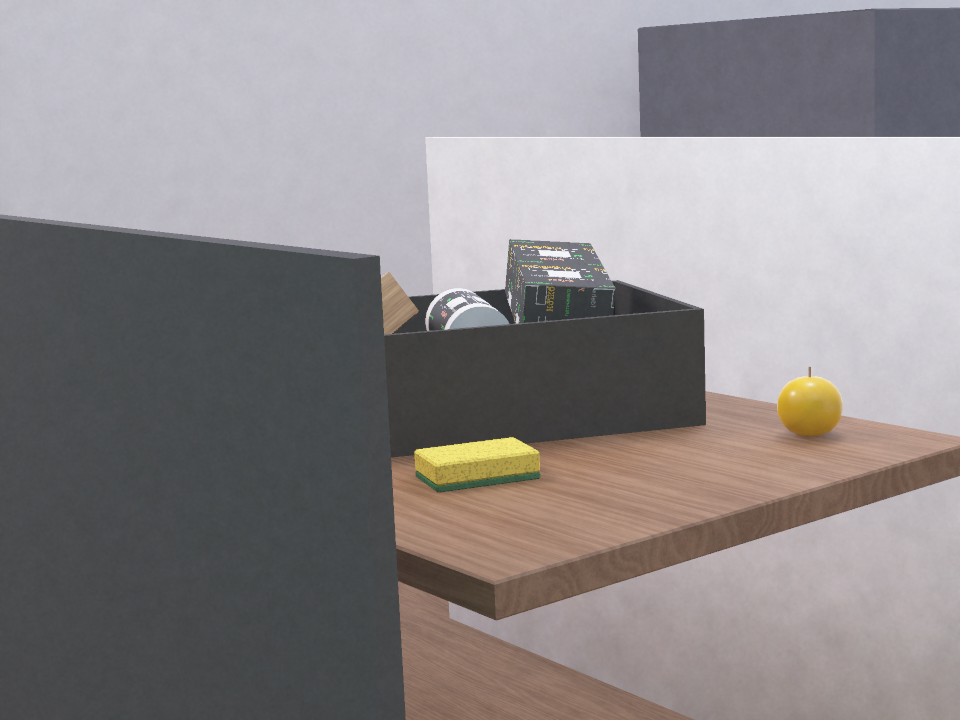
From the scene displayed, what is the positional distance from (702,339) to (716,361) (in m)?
0.654

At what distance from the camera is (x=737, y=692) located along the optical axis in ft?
7.389

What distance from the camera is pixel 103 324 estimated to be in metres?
1.314

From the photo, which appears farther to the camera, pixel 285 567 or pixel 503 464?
pixel 503 464

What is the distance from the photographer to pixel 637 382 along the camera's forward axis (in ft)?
5.038

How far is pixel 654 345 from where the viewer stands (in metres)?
1.534

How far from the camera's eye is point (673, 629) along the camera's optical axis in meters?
2.344

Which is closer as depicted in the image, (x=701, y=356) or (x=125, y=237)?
(x=125, y=237)

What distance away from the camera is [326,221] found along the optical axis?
15.577 ft

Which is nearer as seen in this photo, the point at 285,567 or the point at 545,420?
the point at 285,567

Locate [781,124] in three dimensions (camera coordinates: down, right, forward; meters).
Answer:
(-0.600, 0.769, 3.896)

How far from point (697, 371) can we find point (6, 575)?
0.752 m

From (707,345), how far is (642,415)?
2.232 feet

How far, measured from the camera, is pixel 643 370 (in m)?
1.535

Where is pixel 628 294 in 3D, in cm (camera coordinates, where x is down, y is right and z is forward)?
(-7.4, 16.9, 173.6)

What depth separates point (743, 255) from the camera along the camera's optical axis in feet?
6.950

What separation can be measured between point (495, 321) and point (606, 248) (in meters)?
0.845

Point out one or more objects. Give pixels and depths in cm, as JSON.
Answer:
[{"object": "box", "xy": [556, 281], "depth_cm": 156.1}]
